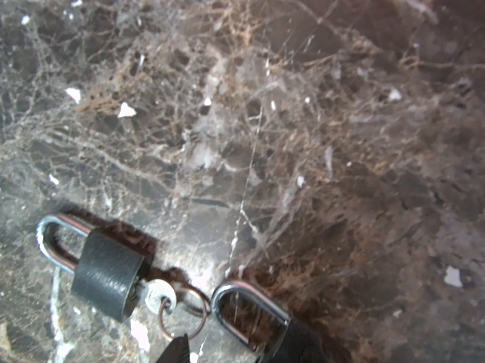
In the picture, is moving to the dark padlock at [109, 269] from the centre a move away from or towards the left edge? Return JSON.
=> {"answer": "towards"}
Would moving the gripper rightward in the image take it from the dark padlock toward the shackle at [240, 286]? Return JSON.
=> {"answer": "yes"}
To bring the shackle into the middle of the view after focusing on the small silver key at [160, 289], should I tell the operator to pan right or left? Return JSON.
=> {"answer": "right"}
